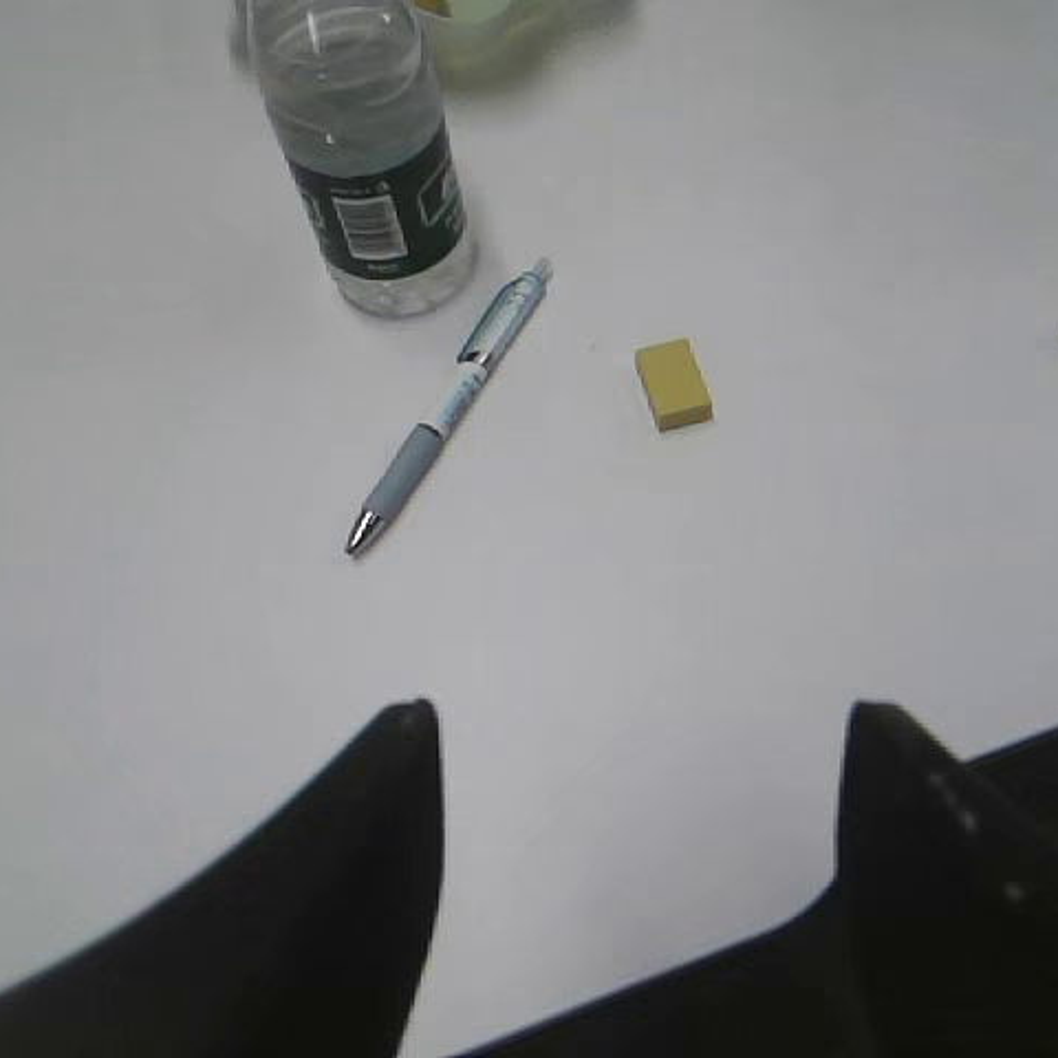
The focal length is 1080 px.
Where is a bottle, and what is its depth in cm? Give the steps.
Position in the image: (340, 67)
Endpoints: (291, 171), (444, 120)
Size in pixels = √((444 - 291)² + (171 - 120)²) = 161 px
Physical size ≈ 5.6 cm
Distance = focal length · physical size / size in pixels = 1080 · 5.6 / 161 = 37.6 cm
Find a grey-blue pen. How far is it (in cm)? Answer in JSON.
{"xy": [521, 296], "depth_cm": 43.7}
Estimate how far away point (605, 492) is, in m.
0.393
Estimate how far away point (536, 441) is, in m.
0.406
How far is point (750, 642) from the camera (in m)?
0.362
